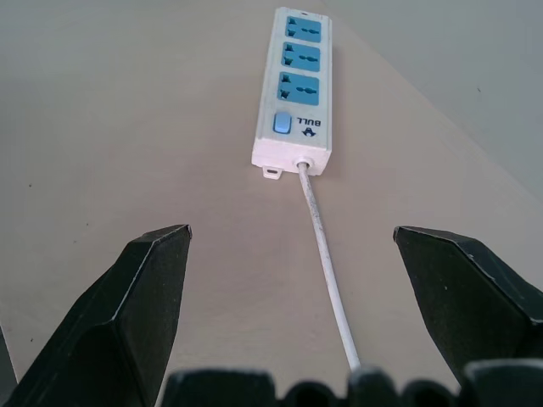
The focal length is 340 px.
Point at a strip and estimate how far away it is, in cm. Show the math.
Pixel: (297, 89)
Opposite edges: (262, 90), (331, 101)
Size in the image = sqrt((331 - 262)**2 + (101 - 90)**2) = 70 px
Real size ~ 5.8 cm
Depth = focal length * real size / size in the image = 340 * 5.8 / 70 = 28.2 cm
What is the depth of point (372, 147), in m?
0.326
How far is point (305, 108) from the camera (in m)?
0.263
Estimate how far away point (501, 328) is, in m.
0.061
